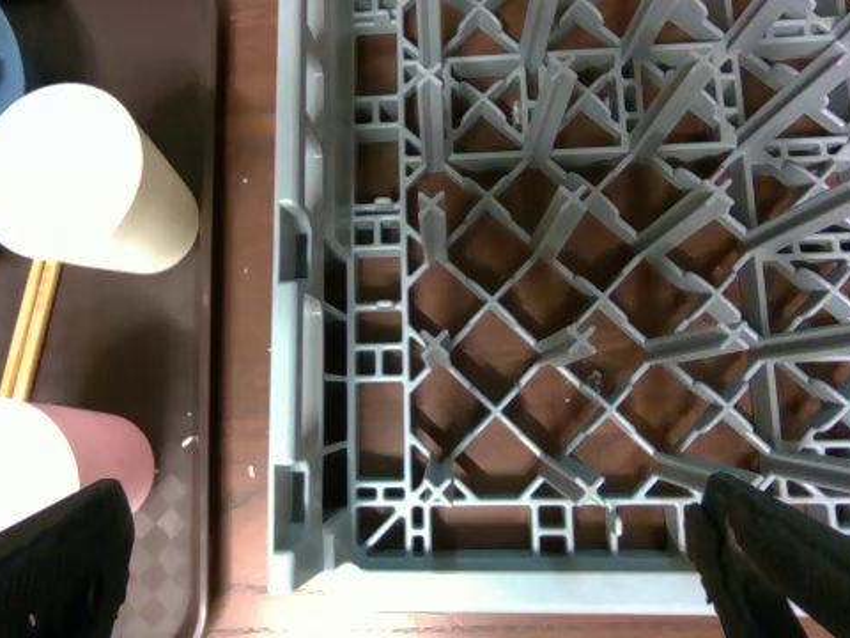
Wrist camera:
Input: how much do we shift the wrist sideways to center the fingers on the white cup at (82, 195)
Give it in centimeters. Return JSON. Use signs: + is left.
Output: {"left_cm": 13.4}
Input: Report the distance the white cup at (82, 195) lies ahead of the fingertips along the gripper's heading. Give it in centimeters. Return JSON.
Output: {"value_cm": 16.3}
